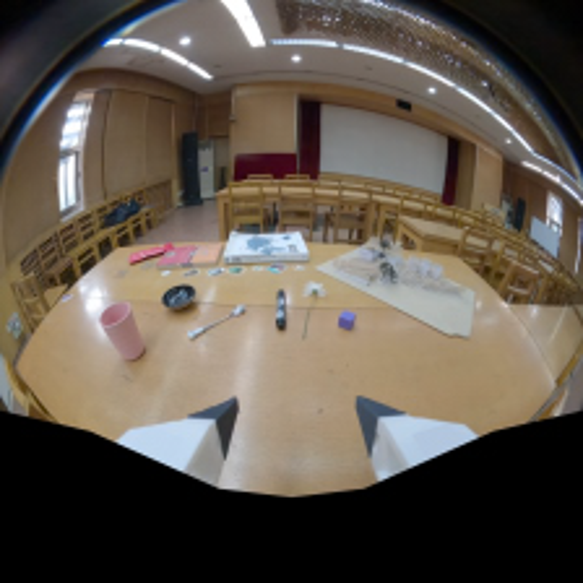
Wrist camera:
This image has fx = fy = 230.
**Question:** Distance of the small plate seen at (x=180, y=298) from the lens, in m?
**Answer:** 0.555 meters

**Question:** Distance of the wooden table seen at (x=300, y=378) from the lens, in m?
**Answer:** 0.383 meters

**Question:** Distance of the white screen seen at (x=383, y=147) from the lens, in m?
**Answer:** 5.365 meters

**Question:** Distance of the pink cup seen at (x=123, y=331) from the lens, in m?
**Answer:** 0.335 meters

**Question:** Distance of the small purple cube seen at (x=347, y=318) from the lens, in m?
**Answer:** 0.490 meters

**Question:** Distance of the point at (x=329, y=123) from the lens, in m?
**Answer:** 5.143 meters

